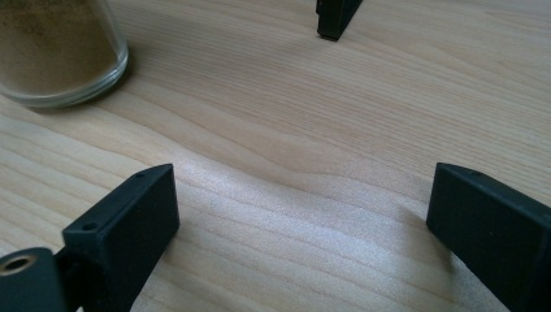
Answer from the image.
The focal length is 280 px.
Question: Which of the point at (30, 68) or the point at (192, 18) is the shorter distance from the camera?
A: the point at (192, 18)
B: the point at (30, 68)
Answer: B

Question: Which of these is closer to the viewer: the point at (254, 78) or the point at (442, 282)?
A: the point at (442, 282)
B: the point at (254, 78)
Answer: A

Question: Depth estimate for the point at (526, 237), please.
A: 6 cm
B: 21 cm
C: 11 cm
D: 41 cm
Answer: A

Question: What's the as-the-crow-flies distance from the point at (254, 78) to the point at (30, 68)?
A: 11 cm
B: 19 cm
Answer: A

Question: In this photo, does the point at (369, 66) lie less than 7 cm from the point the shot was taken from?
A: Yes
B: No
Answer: B

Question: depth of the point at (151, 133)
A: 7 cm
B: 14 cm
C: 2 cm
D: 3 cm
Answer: B

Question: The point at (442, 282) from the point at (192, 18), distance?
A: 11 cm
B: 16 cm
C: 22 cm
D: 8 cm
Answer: C

